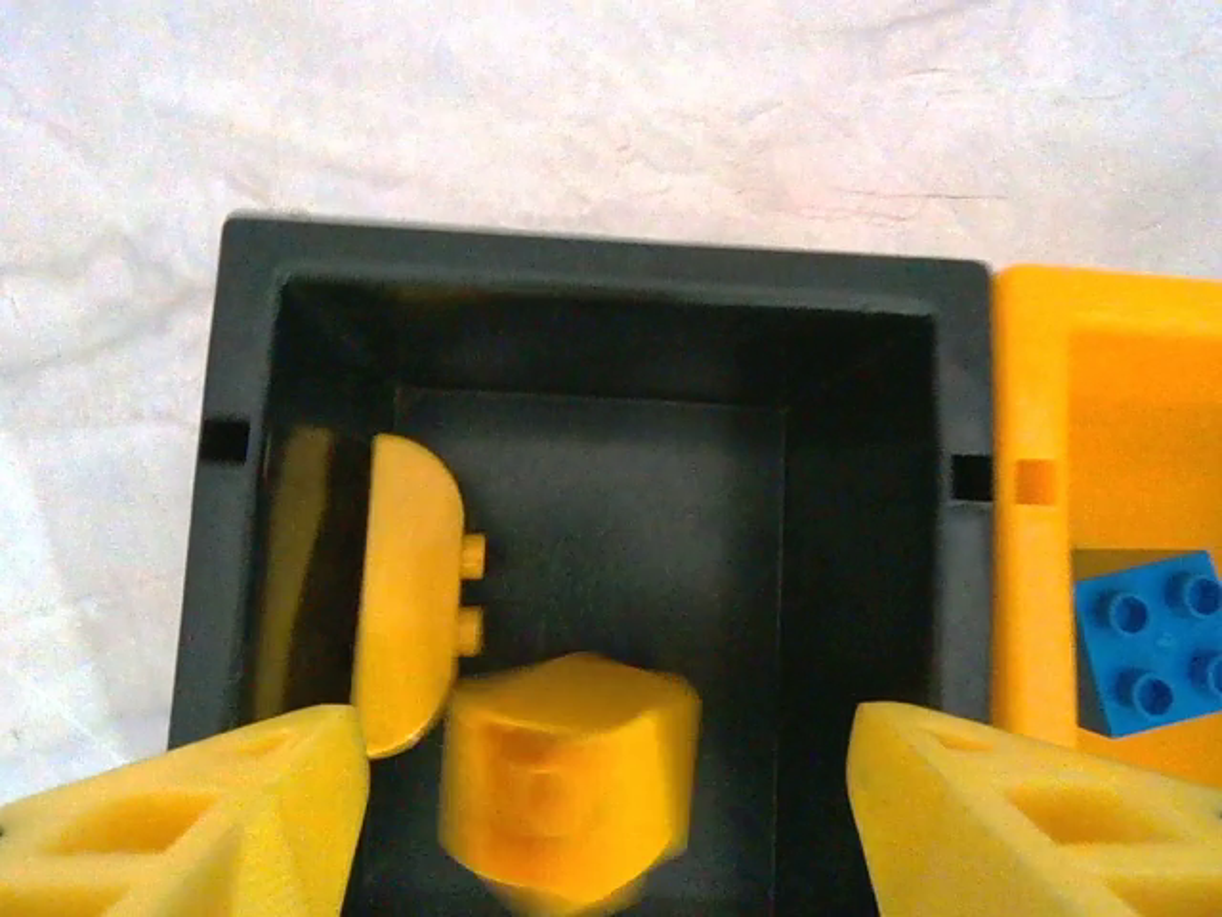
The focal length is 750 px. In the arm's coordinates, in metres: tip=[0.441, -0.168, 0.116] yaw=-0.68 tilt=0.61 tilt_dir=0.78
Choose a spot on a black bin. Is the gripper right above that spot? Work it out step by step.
Black bin: at (575, 287)
Where the gripper would land: (590, 701)
Offset right in the picture ≈ -0.004 m
Offset up in the picture ≈ 0.065 m
Picture right, in the arm's axes = (cos(yaw), sin(yaw)) = (cos(-0.68), sin(-0.68)) = (0.778, -0.629)
Picture up, in the arm's axes = (-sin(yaw), cos(yaw)) = (0.629, 0.778)
Move = offset right × picture right + offset up × picture up = -0.004 × (0.778, -0.629) + 0.065 × (0.629, 0.778) = (0.038, 0.053) m
Goal = tip + move = (0.441, -0.168) + (0.038, 0.053) = (0.479, -0.115) m
Distance to move = √(0.038² + 0.053²) = 0.065 m
Lined up (within 0.02 m)? 0.065 ≥ 0.02, so no
